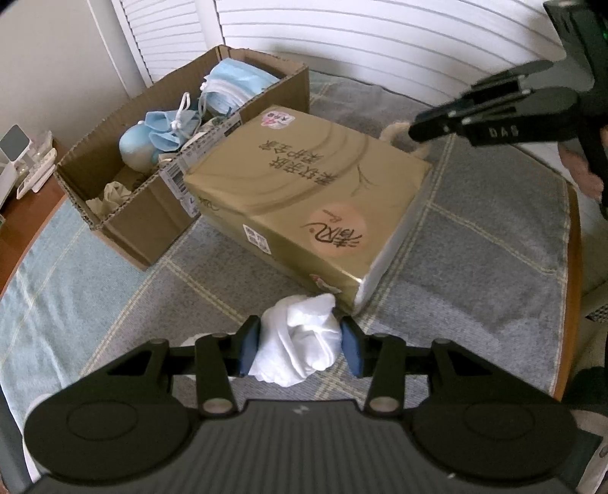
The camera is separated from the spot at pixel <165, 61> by 55.0 cm.
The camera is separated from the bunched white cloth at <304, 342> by 13.1 cm.
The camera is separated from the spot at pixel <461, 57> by 21.8 cm.
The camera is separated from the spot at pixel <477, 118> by 13.2 cm.
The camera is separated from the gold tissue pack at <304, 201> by 14.7 cm.
